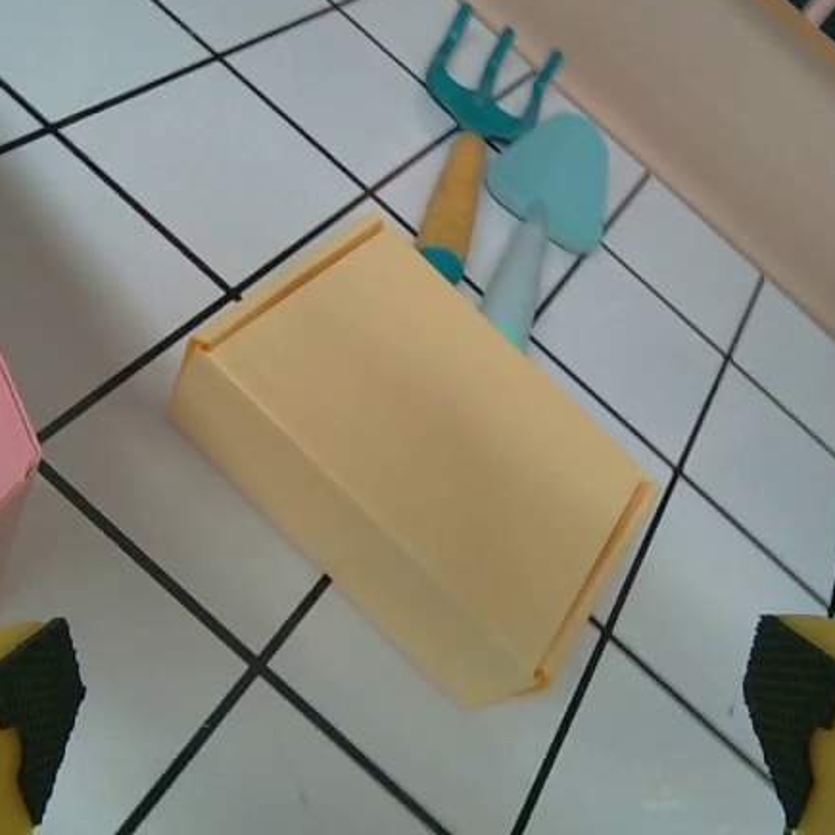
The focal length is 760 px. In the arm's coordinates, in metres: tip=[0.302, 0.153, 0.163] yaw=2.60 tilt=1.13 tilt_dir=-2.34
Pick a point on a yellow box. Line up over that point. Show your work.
Yellow box: pixel (405, 452)
Spot straight below the gripper: (169, 803)
Error right in the picture ≈ 0.052 m
Error up in the picture ≈ 0.099 m
Picture right, in the arm's axes = (cos(yaw), sin(yaw)) = (cos(2.60), sin(2.60)) = (-0.857, 0.516)
Picture up, in the arm's axes = (-sin(yaw), cos(yaw)) = (-0.516, -0.857)
Move = error right × picture right + error up × picture up = 0.052 × (-0.857, 0.516) + 0.099 × (-0.516, -0.857) = (-0.096, -0.058) m
New position = tip + move = (0.302, 0.153) + (-0.096, -0.058) = (0.206, 0.095) m
Length of the move = √((-0.096)² + (-0.058)²) = 0.112 m
Lined up before the move (within 0.02 m)? 0.112 ≥ 0.02, so no
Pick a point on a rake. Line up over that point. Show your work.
Rake: pixel (473, 96)
Spot straight below the gripper: (169, 803)
Error right in the picture ≈ 0.110 m
Error up in the picture ≈ 0.359 m
Picture right, in the arm's axes = (cos(yaw), sin(yaw)) = (cos(2.60), sin(2.60)) = (-0.857, 0.516)
Picture up, in the arm's axes = (-sin(yaw), cos(yaw)) = (-0.516, -0.857)
Move = error right × picture right + error up × picture up = 0.110 × (-0.857, 0.516) + 0.359 × (-0.516, -0.857) = (-0.280, -0.251) m
New position = tip + move = (0.302, 0.153) + (-0.280, -0.251) = (0.022, -0.098) m
Length of the move = √((-0.280)² + (-0.251)²) = 0.376 m
Lined up before the move (within 0.02 m)? 0.376 ≥ 0.02, so no
